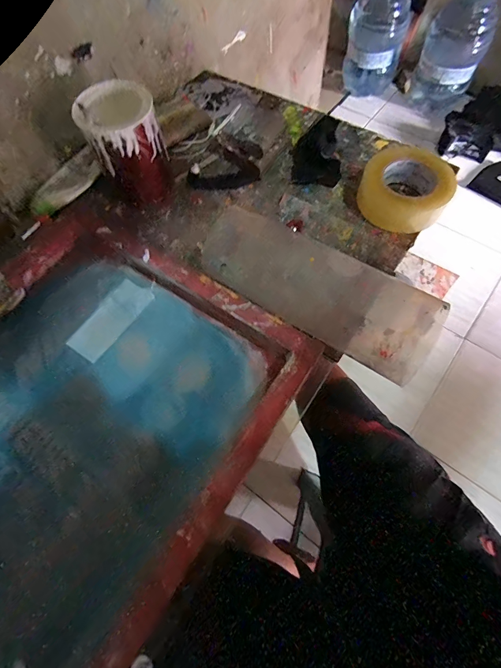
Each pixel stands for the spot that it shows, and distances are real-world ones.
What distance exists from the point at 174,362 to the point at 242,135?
39.1cm

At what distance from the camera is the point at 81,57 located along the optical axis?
0.527 meters

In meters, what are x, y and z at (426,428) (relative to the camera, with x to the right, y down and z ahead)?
(0.541, 0.292, 1.037)

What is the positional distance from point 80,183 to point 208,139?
0.782 ft

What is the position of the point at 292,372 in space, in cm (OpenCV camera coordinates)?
(5.0, 4.6, 40.6)

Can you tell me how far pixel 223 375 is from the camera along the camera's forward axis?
0.448 metres

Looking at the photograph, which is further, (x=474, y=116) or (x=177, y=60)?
(x=474, y=116)

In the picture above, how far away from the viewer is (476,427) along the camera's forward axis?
103.1 centimetres

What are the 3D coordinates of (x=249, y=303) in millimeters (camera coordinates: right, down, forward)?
(-1, -41, 446)

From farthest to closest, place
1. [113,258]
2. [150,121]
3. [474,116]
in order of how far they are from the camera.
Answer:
1. [474,116]
2. [113,258]
3. [150,121]

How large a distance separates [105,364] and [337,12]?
1.756 meters

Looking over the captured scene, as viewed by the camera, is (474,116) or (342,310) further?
(474,116)

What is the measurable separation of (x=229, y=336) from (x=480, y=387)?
38.76 inches

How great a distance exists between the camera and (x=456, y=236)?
1285 millimetres

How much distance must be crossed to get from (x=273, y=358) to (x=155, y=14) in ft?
2.073

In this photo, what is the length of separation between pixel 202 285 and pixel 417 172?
393 mm

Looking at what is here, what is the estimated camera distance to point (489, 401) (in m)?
1.055

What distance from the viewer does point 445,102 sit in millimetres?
1500

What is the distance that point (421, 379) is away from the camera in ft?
3.600

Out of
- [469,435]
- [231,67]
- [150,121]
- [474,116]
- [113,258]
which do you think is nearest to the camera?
[150,121]

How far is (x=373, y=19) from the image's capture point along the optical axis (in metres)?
1.359

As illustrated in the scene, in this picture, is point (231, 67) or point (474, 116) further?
point (474, 116)

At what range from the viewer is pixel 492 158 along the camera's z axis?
1.351m
